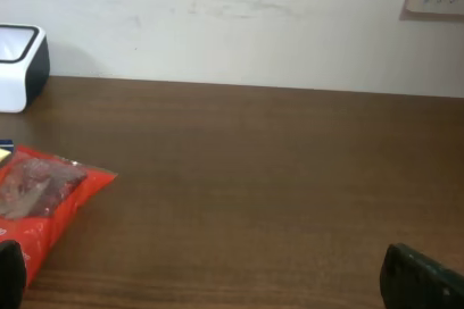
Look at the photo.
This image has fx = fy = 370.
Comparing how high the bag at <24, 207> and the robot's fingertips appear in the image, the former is higher.
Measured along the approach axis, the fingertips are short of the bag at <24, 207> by 6.8 inches.
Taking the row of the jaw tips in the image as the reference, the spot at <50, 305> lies below it.
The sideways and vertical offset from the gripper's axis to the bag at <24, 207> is 5.8 inches left and 4.5 inches down.
